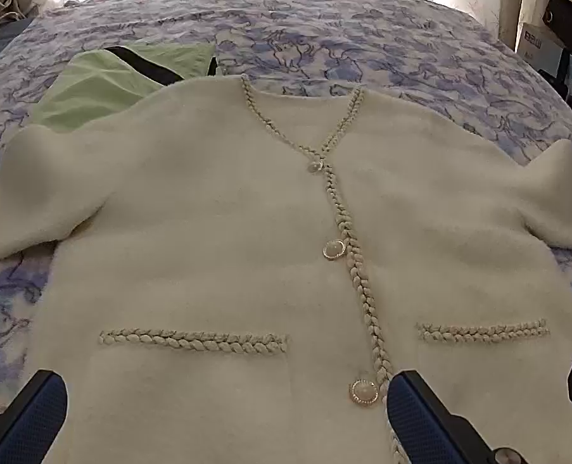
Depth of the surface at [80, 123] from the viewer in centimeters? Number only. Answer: 45.1
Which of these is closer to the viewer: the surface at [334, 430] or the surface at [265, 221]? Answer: surface at [334, 430]
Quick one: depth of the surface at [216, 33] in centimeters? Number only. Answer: 74.6
